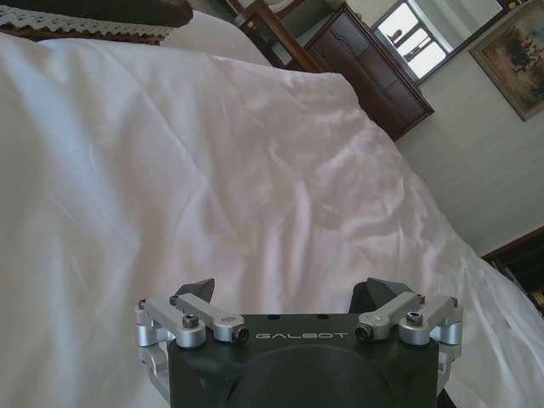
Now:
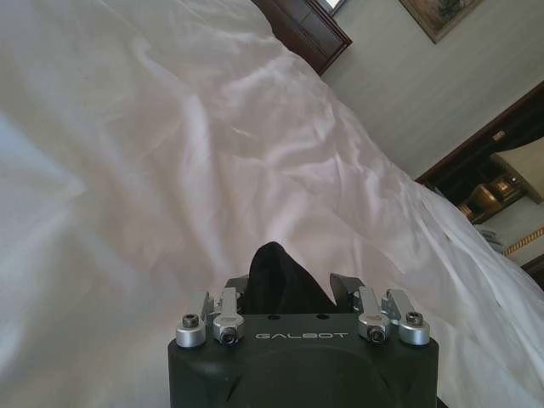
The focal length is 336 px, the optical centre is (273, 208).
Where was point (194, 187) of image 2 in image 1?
[298, 251]
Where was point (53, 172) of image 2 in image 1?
[238, 238]
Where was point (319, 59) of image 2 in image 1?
[398, 123]
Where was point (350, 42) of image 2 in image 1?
[432, 111]
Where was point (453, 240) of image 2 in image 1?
[512, 327]
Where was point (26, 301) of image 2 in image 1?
[233, 304]
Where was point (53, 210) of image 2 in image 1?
[239, 260]
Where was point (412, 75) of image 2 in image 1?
[494, 148]
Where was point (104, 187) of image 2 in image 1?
[257, 248]
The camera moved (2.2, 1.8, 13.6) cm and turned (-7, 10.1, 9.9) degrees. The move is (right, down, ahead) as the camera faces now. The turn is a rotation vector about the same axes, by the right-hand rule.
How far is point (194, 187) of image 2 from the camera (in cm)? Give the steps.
Same point in image 1: (298, 251)
Lens distortion: small
Without the rotation = (298, 251) rotated by (7, -10.1, -9.9) degrees = (242, 210)
Shift in x = 242 − 194 = 48 px
Pixels from centre = 242 − 273 = -31 px
Depth = (focal length × move right − pixels from centre × move ahead) ÷ shift = (336 × 2.2 − (-31) × 13.6) ÷ 48 = (739.2 − (-421.6)) ÷ 48 = 1160.8 ÷ 48 = 24.2 cm
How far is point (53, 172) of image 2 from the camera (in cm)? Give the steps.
Same point in image 1: (238, 238)
Lens distortion: small
Without the rotation = (238, 238) rotated by (7, -10.1, -9.9) degrees = (179, 208)
Shift in x = 179 − 53 = 126 px
Pixels from centre = 179 − 273 = -94 px
Depth = (focal length × move right − pixels from centre × move ahead) ÷ shift = (336 × 2.2 − (-94) × 13.6) ÷ 126 = (739.2 − (-1278.4)) ÷ 126 = 2017.6 ÷ 126 = 16.0 cm
